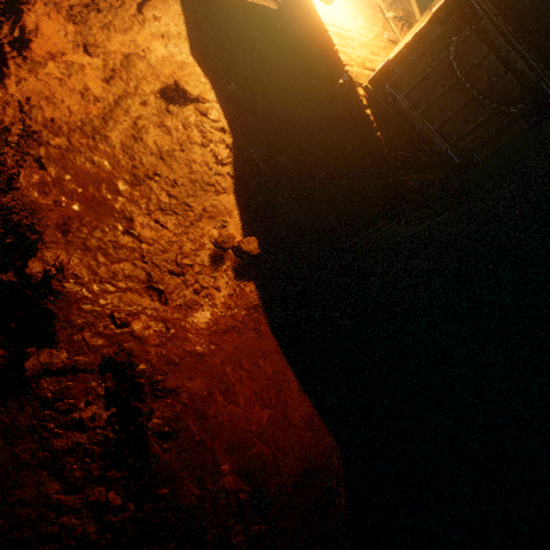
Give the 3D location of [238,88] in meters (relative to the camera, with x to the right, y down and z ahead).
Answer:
(-0.29, -1.52, 3.44)

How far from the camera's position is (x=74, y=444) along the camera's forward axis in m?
2.11

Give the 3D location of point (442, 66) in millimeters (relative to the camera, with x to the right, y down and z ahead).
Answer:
(1085, -1349, 2641)

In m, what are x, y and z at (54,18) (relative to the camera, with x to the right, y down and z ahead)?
(-1.52, -1.79, 3.00)

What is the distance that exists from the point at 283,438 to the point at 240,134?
2.20 metres

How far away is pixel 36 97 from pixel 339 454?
9.62 feet

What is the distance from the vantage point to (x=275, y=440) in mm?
2553

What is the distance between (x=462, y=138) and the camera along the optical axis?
288cm

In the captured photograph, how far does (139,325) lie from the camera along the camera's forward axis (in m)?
2.53

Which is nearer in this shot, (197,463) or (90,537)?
(90,537)

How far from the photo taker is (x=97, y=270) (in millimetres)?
2538

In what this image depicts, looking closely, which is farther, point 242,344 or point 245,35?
point 245,35

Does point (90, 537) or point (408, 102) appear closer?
point (90, 537)

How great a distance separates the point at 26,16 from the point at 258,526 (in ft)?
11.3

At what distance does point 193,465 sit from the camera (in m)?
2.27

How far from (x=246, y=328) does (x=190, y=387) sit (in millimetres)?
585

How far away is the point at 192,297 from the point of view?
9.20 ft

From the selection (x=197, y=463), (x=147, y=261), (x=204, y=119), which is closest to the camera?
(x=197, y=463)

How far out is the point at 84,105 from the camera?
2.85 meters

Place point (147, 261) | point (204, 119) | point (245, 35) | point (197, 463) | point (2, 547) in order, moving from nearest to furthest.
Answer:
point (2, 547), point (197, 463), point (147, 261), point (204, 119), point (245, 35)

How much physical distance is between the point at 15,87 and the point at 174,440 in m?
2.30

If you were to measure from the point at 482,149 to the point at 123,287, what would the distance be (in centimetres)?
252

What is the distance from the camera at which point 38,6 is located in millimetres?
2969
